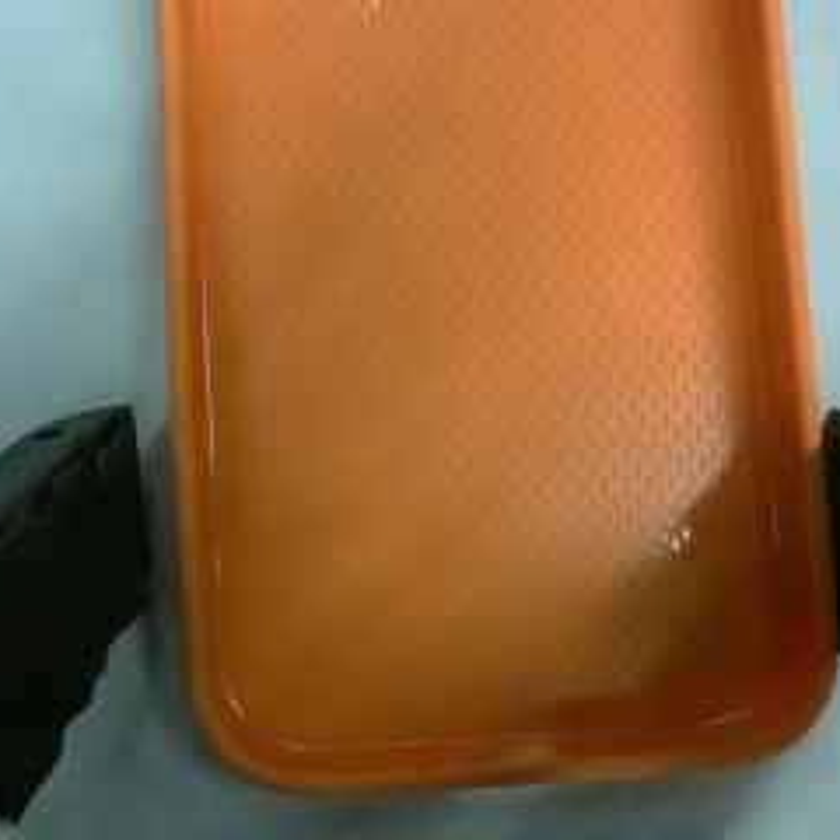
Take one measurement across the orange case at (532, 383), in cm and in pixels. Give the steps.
Physical size ~ 7.1 cm
Endpoints: (174, 400), (811, 371)
Size in the image = sqrt((811 - 174)**2 + (400 - 371)**2) = 638 px
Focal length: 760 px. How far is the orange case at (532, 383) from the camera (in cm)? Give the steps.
Distance from the camera = focal length * physical size / size in the image = 760 * 7.1 / 638 = 8.5 cm
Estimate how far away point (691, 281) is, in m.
0.10
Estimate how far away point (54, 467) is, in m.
0.07
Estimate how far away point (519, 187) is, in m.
0.09
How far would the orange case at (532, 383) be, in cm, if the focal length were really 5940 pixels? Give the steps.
Distance from the camera = focal length * physical size / size in the image = 5940 * 7.1 / 638 = 66.1 cm
